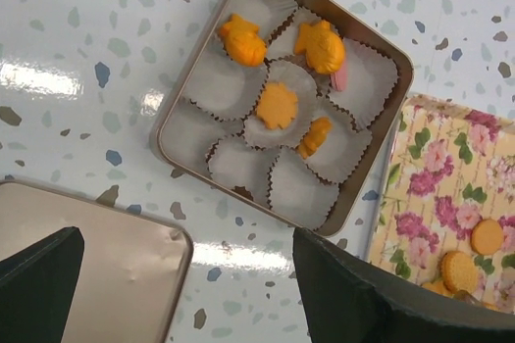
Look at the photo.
- In this image, how far are the gripper's fingertips from the floral tray located at column 450, row 178, in cm? Return JSON.
- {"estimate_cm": 39.6}
- how much further does the gripper need to advance to be level with the large round orange cookie located at column 488, row 234
Give it in cm. Return JSON.
- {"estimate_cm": 15.3}
- Sideways adjustment for the large round orange cookie located at column 488, row 234, in cm? Return JSON. Positive means right.
- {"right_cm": 33.3}
